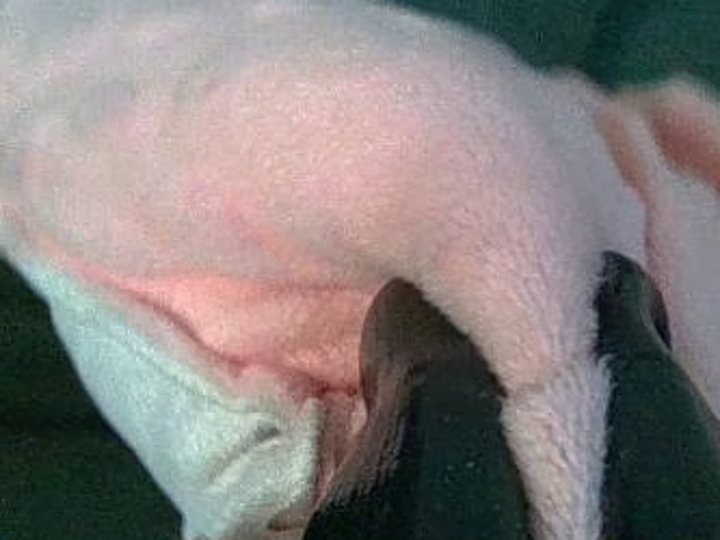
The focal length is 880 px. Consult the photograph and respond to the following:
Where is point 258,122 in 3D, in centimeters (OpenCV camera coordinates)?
(-1.1, -1.6, 9.8)

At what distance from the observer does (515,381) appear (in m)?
0.07

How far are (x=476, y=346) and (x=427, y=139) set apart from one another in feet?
0.07

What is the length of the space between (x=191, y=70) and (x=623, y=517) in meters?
0.08

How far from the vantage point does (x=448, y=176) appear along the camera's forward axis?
0.256 feet

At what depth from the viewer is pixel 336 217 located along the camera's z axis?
0.09 m

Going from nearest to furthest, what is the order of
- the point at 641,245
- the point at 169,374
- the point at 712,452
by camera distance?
the point at 712,452 → the point at 641,245 → the point at 169,374

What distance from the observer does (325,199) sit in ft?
0.29

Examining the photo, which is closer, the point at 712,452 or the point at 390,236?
the point at 712,452

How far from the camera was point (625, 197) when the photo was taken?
0.10 metres

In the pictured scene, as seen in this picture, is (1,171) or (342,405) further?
(1,171)

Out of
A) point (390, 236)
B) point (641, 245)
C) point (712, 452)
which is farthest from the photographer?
point (641, 245)

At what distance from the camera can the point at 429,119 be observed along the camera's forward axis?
82 mm

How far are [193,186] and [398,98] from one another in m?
0.04

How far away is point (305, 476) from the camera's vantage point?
0.11 m

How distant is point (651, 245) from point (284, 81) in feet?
0.17

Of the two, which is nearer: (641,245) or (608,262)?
(608,262)

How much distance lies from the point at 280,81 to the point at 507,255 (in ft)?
0.12

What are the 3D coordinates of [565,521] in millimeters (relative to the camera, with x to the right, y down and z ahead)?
(15, 18, 61)

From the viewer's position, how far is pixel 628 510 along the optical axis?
0.191 ft

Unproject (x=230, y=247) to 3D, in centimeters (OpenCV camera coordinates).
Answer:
(-1.6, -0.3, 11.1)

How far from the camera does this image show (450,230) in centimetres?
7.5
